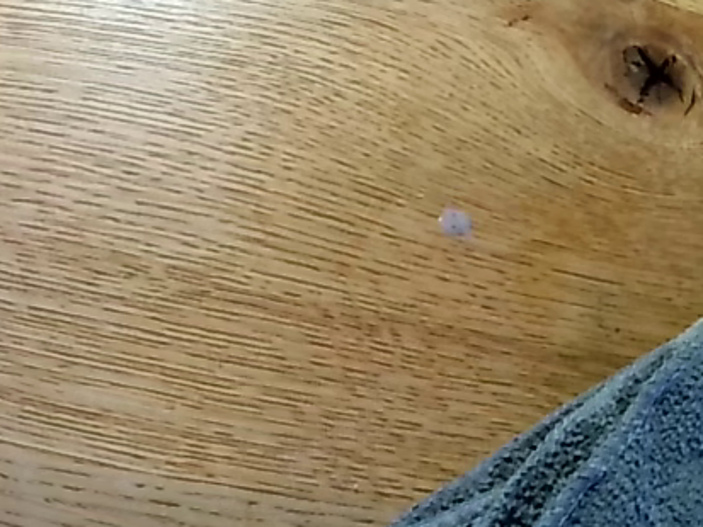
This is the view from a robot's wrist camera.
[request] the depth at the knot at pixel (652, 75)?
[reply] Roughly 172 millimeters.
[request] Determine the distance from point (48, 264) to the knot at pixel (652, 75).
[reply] Roughly 142 millimeters.
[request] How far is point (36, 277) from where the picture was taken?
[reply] Roughly 139 millimeters.
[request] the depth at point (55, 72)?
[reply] Roughly 151 millimeters.
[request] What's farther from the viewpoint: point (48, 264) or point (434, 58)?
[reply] Point (434, 58).
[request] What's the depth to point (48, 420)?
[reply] Roughly 133 millimeters.
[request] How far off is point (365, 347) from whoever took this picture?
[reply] Roughly 145 millimeters.
